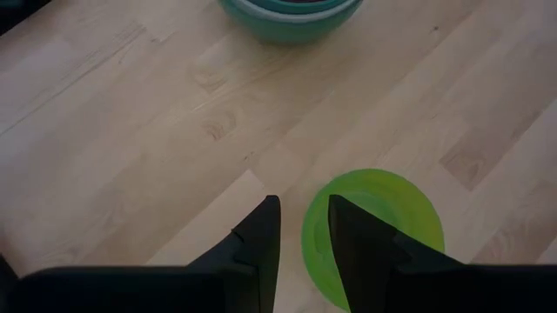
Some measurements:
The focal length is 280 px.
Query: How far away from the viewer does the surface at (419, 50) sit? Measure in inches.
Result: The surface at (419, 50) has a depth from the camera of 12.6 inches.
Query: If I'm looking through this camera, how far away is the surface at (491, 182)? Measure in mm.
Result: Along the camera's viewing axis, the surface at (491, 182) is 291 millimeters out.
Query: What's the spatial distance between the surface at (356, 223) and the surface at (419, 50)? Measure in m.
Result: The vector from the surface at (356, 223) to the surface at (419, 50) has a length of 0.311 meters.
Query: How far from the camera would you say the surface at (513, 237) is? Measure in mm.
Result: From the lens, the surface at (513, 237) is about 280 millimeters away.
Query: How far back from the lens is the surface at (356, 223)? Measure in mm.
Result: The surface at (356, 223) lies at roughly 79 millimeters from the camera.
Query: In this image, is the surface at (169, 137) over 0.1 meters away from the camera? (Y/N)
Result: Y
